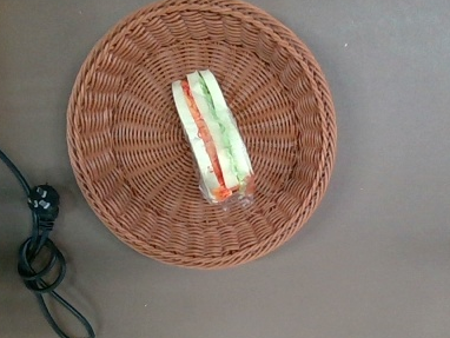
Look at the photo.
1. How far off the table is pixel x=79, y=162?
About 0.054 metres.
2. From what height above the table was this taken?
About 0.556 metres.
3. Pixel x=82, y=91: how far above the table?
About 0.053 metres.
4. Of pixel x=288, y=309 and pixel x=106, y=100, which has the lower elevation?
Pixel x=288, y=309.
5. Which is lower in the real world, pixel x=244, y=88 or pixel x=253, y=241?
Pixel x=244, y=88.
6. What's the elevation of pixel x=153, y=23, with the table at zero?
About 0.045 metres.
